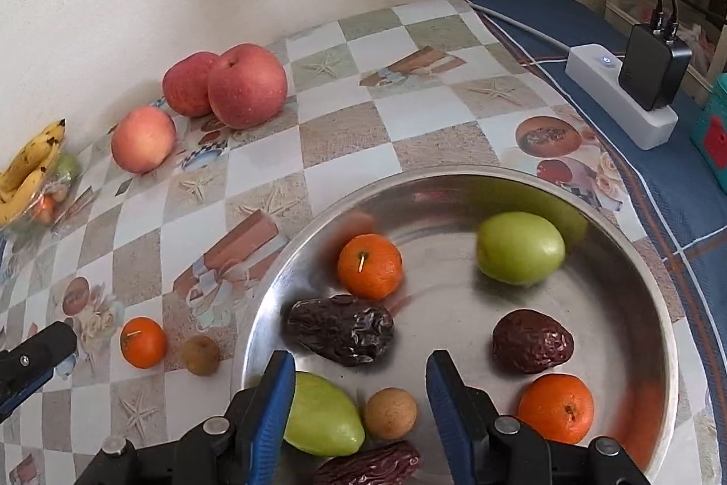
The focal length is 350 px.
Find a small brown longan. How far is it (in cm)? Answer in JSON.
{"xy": [390, 413], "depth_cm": 15.2}
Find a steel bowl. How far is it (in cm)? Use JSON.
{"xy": [646, 311], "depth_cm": 13.4}
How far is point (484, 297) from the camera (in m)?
0.185
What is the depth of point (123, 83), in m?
0.343
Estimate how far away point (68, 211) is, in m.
0.330
